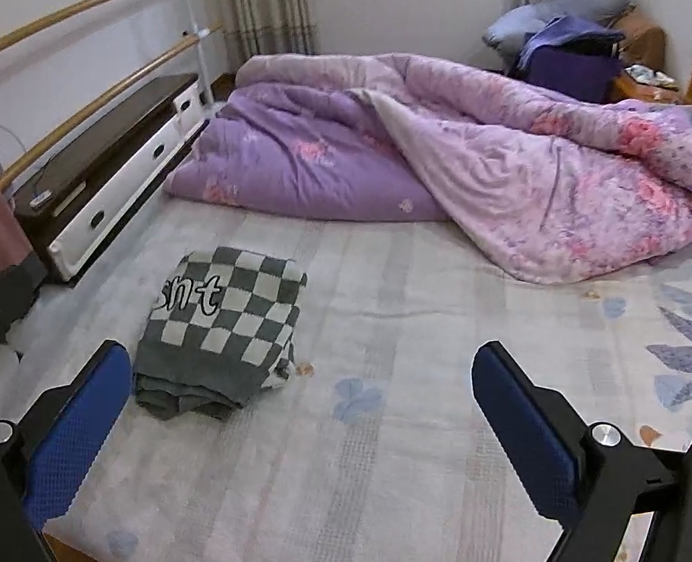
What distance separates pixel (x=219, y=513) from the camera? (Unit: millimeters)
578 millimeters
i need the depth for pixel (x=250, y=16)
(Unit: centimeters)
280.6 centimeters
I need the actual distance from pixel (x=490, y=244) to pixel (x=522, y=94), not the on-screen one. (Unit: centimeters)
54.9 centimeters
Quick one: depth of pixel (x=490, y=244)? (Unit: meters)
0.932 meters
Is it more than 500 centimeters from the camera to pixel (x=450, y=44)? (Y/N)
N
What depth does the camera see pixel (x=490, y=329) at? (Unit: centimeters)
80.6 centimeters
